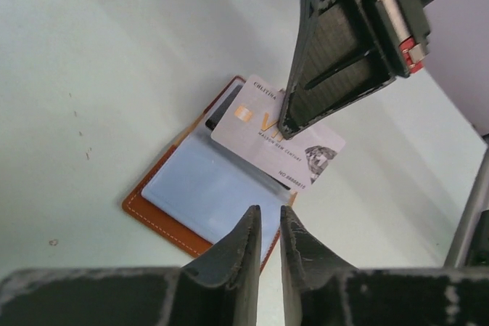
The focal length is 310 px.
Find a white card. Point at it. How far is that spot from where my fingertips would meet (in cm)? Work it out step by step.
Where the fingertips would meet: pixel (270, 212), depth: about 14.9 cm
White card: pixel (294, 160), depth: about 23.4 cm
Forward = object depth - fingertip depth = 23.4 - 14.9 = 8.5 cm
Right of the fingertips: about 1.7 cm
Down from the fingertips: about -2.9 cm
Total distance = sqrt(forward^2 + right^2 + down^2) = sqrt(8.5^2 + 1.7^2 + (-2.9)^2) = 9.1 cm
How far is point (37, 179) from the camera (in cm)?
18.3
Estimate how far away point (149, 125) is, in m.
0.230
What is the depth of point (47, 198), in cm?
18.1
